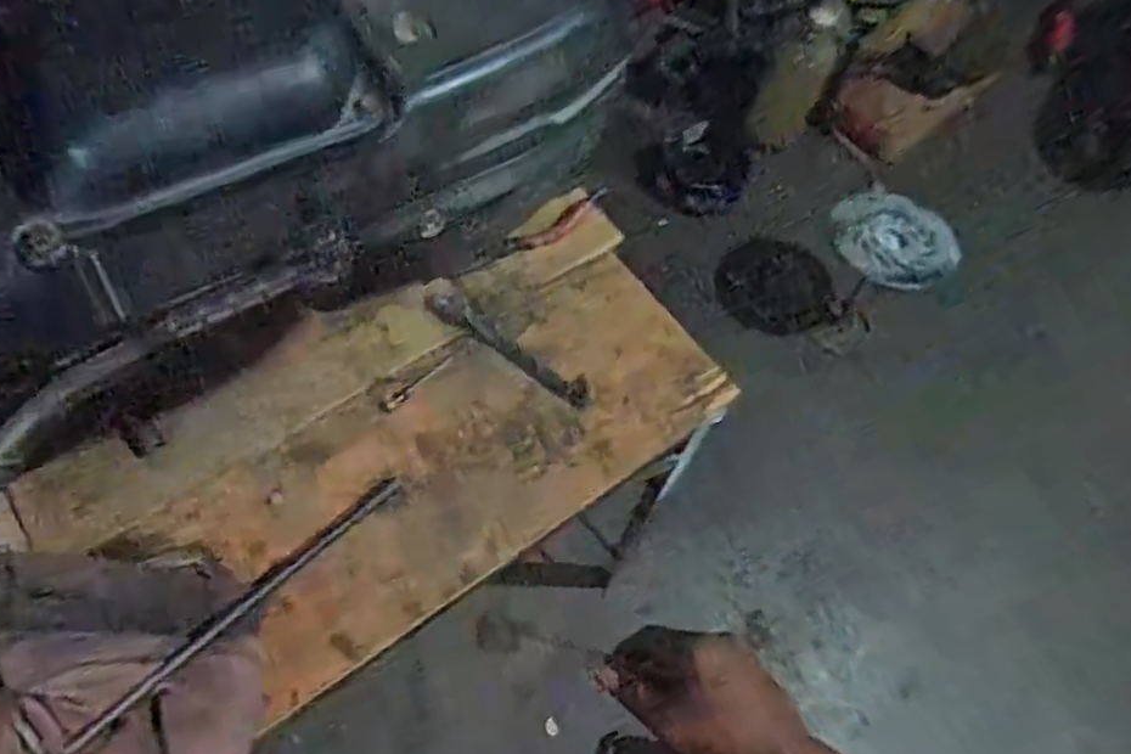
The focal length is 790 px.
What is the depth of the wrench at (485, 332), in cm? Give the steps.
Opposite edges: (424, 284), (587, 404)
Real span parallel to the image plane: about 17.2 cm
Apparent span = sqrt((587 - 424)^2 + (404 - 284)^2) = 202 px
Depth = focal length * real span / apparent span = 790 * 17.2 / 202 = 67.3 cm
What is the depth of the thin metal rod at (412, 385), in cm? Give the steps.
Opposite edges: (381, 410), (453, 357)
Real span parallel to the image plane: about 7.6 cm
Apparent span = sqrt((453 - 381)^2 + (410 - 357)^2) = 89 px
Depth = focal length * real span / apparent span = 790 * 7.6 / 89 = 67.5 cm
